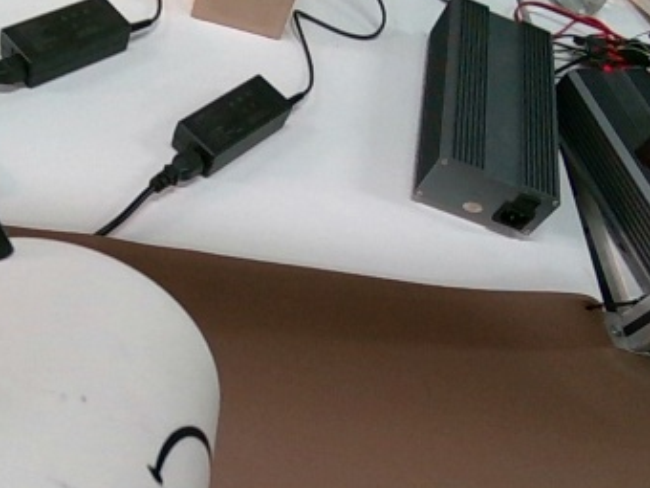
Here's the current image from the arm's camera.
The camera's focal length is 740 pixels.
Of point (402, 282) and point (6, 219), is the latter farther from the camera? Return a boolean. False
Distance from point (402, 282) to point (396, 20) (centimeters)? ~36.5 cm
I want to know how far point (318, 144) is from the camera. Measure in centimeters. ~71.5 cm
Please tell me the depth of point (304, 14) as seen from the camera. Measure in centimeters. ~81.8 cm
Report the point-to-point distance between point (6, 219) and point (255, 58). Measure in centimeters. ~31.2 cm
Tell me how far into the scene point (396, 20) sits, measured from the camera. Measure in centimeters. ~87.3 cm
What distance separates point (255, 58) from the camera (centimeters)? ~74.7 cm
